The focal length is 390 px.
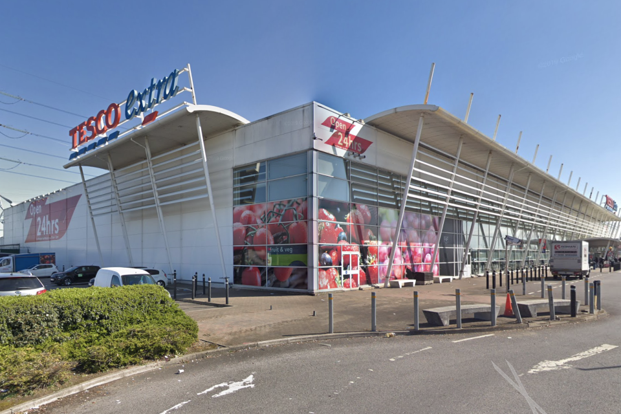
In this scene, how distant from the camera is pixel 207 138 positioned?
26109 millimetres

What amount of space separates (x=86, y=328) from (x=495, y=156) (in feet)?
103

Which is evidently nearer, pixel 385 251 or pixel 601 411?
pixel 601 411

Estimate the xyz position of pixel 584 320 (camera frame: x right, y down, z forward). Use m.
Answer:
(8.16, 3.38, 11.75)

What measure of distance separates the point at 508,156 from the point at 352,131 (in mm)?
16138

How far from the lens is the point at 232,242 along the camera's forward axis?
78.6ft

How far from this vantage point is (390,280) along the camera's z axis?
24.8 meters

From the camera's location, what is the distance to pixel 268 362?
24.6 feet

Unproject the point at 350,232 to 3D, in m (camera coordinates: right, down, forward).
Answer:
(2.25, 1.45, 22.34)

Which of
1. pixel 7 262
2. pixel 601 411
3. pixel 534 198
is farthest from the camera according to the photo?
pixel 534 198

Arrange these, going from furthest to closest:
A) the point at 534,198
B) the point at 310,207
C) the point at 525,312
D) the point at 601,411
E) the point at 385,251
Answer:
the point at 534,198, the point at 385,251, the point at 310,207, the point at 525,312, the point at 601,411

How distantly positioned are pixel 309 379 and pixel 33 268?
3750 cm

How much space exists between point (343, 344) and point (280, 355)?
1.65m

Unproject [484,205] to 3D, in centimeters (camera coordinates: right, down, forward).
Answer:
(1343, -13, 3050)

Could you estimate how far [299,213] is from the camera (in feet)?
67.6

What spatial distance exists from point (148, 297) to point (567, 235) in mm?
72673

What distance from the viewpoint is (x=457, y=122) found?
23.1 m

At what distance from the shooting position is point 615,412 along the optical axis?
4824 millimetres

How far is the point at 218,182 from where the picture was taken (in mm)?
25250

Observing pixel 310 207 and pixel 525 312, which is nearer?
pixel 525 312

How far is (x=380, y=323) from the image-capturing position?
11383mm

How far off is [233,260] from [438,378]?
735 inches
